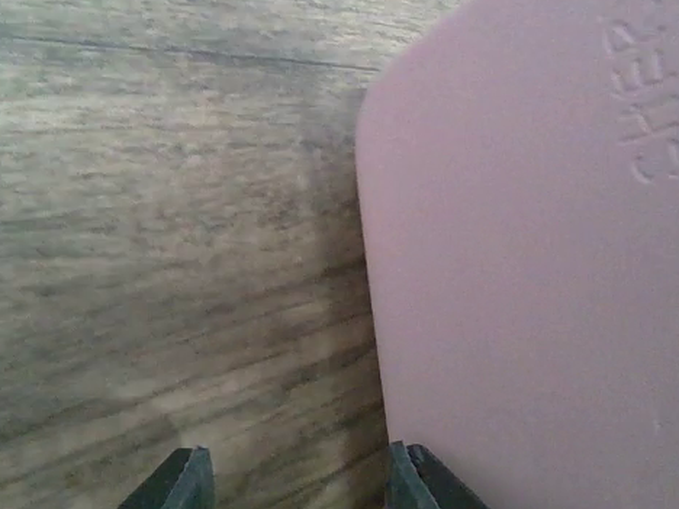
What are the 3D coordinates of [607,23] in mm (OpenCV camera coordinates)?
(30, -26, 67)

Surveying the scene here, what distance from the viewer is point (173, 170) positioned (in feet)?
0.350

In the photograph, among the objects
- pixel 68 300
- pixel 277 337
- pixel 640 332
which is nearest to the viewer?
pixel 640 332

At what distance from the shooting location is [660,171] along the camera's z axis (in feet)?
0.207

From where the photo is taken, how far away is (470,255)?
8.5 cm

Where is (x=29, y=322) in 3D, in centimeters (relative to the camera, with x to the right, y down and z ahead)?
(-4.9, 1.1, 8.6)

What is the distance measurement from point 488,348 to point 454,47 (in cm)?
4.4

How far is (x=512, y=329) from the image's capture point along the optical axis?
79 mm

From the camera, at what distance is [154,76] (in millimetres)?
108

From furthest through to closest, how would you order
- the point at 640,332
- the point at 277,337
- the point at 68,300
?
the point at 277,337 → the point at 68,300 → the point at 640,332

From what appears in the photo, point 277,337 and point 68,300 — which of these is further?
point 277,337

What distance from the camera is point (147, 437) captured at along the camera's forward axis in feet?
0.305

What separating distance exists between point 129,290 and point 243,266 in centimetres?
2.3

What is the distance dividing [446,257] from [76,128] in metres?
0.067

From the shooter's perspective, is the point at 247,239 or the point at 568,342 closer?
the point at 568,342

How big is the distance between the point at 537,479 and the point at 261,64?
0.097 meters

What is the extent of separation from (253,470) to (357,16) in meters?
0.112

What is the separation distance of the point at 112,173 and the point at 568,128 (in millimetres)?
74

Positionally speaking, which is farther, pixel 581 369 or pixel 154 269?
pixel 154 269

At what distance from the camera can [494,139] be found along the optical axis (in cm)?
8.0

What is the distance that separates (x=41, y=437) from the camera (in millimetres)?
83

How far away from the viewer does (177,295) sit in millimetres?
102

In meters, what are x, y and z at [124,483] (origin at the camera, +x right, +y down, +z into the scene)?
(-0.035, 0.037, 0.089)
